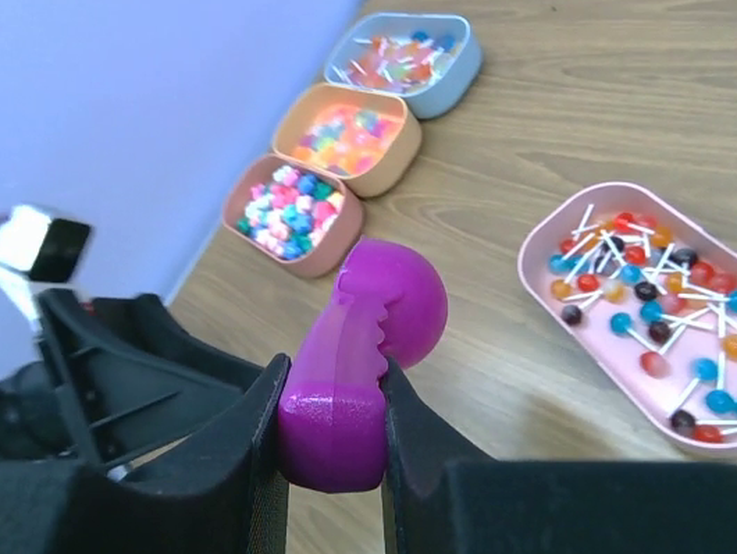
<question>is the camera less than 70 centimeters away from the spot at (725, 265)
(yes/no)</question>
<answer>Yes</answer>
<question>does the spot at (182, 274) sit further than 100 centimeters away from the lens
(yes/no)</question>
<answer>No</answer>
<question>Is the spot at (732, 412) out past 61 centimeters from the camera? (yes/no)</question>
<answer>No</answer>
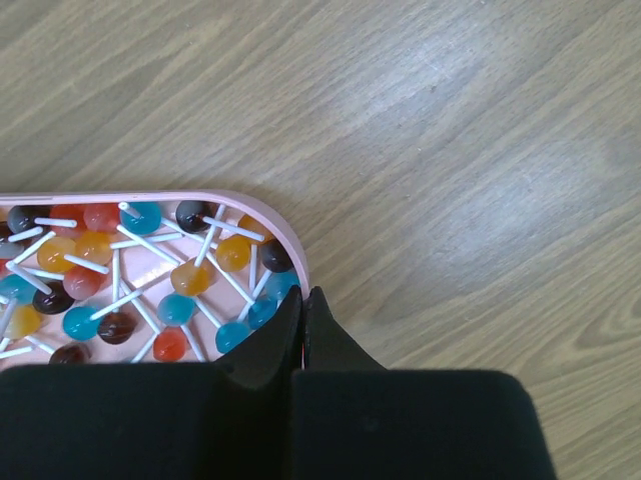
<question>is the camera less than 8.8 centimeters away from the spot at (123, 173)
(yes/no)</question>
<answer>No</answer>
<question>does the spot at (533, 294) sit further than 30 centimeters away from the lens
(yes/no)</question>
<answer>No</answer>
<question>Is the spot at (213, 186) out past 20 centimeters from the camera? (yes/no)</question>
<answer>No</answer>
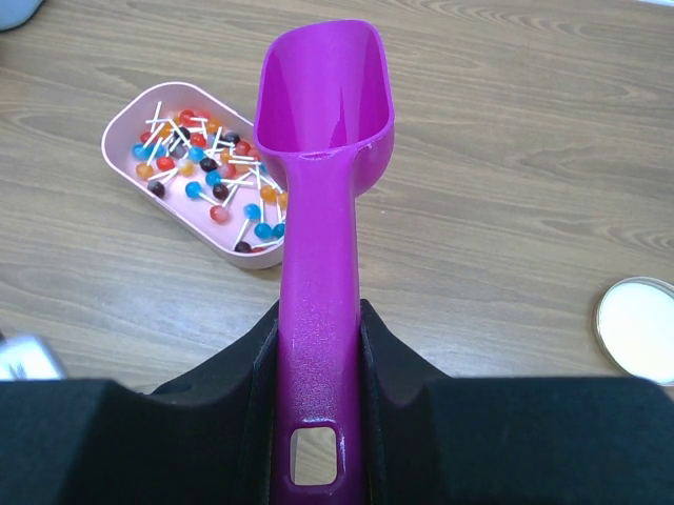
<question>is the camera less than 20 centimeters away from the spot at (70, 119)
(yes/no)</question>
<answer>No</answer>
<question>does the spot at (117, 360) sit further than 20 centimeters away from the lens
(yes/no)</question>
<answer>Yes</answer>
<question>Is the spot at (351, 302) out past 22 centimeters from the camera? (yes/no)</question>
<answer>No</answer>
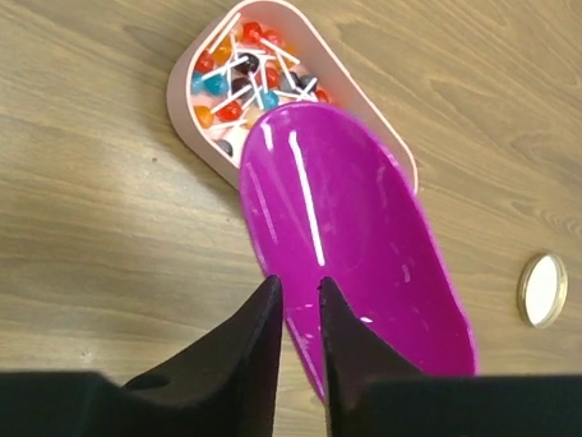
<question>is the camera less than 51 centimeters away from the spot at (79, 143)
(yes/no)</question>
<answer>Yes</answer>
<question>does the spot at (569, 354) sit further than 40 centimeters away from the lens
(yes/no)</question>
<answer>Yes</answer>
<question>Is the spot at (56, 231) out past 11 centimeters from the camera? (yes/no)</question>
<answer>Yes</answer>
